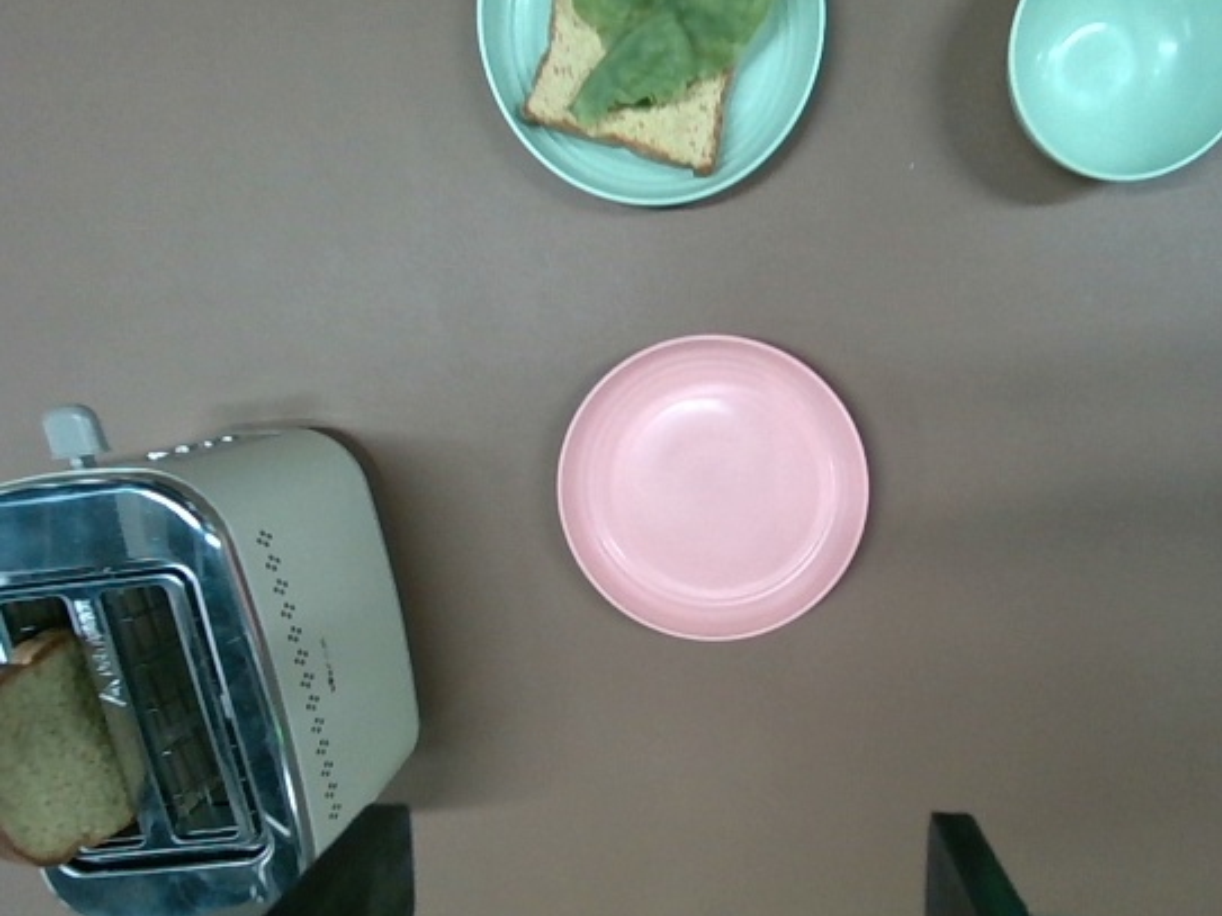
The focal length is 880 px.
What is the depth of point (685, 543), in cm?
58.6
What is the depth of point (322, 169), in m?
0.538
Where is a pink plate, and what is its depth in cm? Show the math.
Position in the image: (710, 487)
Opposite edges: (556, 488), (869, 488)
Size in the image = 869 − 556 = 313 px
Real size ≈ 20.2 cm
Depth = focal length × real size ÷ size in the image = 880 × 20.2 ÷ 313 = 56.8 cm
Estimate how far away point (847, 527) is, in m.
0.569
